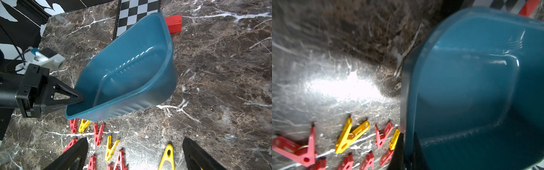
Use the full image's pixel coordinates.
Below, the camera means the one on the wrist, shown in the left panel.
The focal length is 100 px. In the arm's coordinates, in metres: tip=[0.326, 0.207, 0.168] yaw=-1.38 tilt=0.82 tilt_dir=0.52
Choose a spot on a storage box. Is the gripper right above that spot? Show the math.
Storage box: pixel (132, 70)
Going straight down, the gripper lands at: (155, 128)
Error right in the image ≈ -0.044 m
Error up in the image ≈ 0.130 m
Image right, in the arm's axes = (cos(yaw), sin(yaw)) = (cos(-1.38), sin(-1.38)) = (0.190, -0.982)
Image up, in the arm's axes = (-sin(yaw), cos(yaw)) = (0.982, 0.190)
Move = error right * image right + error up * image up = -0.044 * (0.190, -0.982) + 0.130 * (0.982, 0.190) = (0.119, 0.068) m
Goal = tip + move = (0.326, 0.207) + (0.119, 0.068) = (0.445, 0.275) m
Length of the move = sqrt(0.119^2 + 0.068^2) = 0.137 m
Lined up (within 0.02 m)? 0.137 >= 0.02, so no
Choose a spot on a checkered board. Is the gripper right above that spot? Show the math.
Checkered board: pixel (132, 13)
Going straight down, the gripper lands at: (155, 128)
Error right in the image ≈ -0.050 m
Error up in the image ≈ 0.323 m
Image right, in the arm's axes = (cos(yaw), sin(yaw)) = (cos(-1.38), sin(-1.38)) = (0.190, -0.982)
Image up, in the arm's axes = (-sin(yaw), cos(yaw)) = (0.982, 0.190)
Move = error right * image right + error up * image up = -0.050 * (0.190, -0.982) + 0.323 * (0.982, 0.190) = (0.308, 0.110) m
Goal = tip + move = (0.326, 0.207) + (0.308, 0.110) = (0.634, 0.317) m
Length of the move = sqrt(0.308^2 + 0.110^2) = 0.327 m
Lined up (within 0.02 m)? 0.327 >= 0.02, so no
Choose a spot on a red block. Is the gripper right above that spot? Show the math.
Red block: pixel (174, 23)
Going straight down, the gripper lands at: (155, 128)
Error right in the image ≈ 0.068 m
Error up in the image ≈ 0.247 m
Image right, in the arm's axes = (cos(yaw), sin(yaw)) = (cos(-1.38), sin(-1.38)) = (0.190, -0.982)
Image up, in the arm's axes = (-sin(yaw), cos(yaw)) = (0.982, 0.190)
Move = error right * image right + error up * image up = 0.068 * (0.190, -0.982) + 0.247 * (0.982, 0.190) = (0.255, -0.020) m
Goal = tip + move = (0.326, 0.207) + (0.255, -0.020) = (0.581, 0.187) m
Length of the move = sqrt(0.255^2 + (-0.020)^2) = 0.256 m
Lined up (within 0.02 m)? 0.256 >= 0.02, so no
